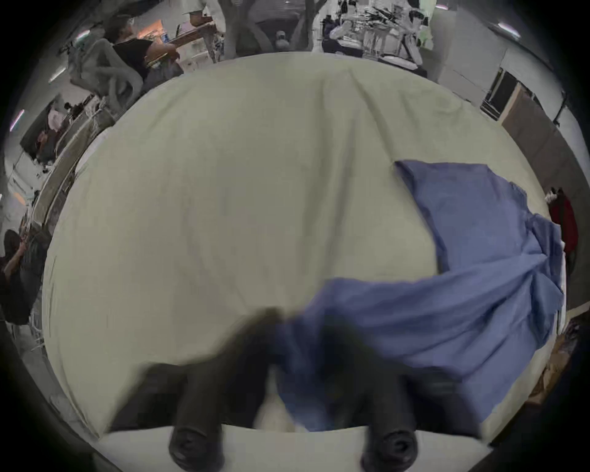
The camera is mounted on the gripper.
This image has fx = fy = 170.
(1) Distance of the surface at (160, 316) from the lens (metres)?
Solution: approximately 0.125 metres
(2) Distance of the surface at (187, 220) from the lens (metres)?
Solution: approximately 0.161 metres
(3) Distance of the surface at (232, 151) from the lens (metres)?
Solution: approximately 0.196 metres
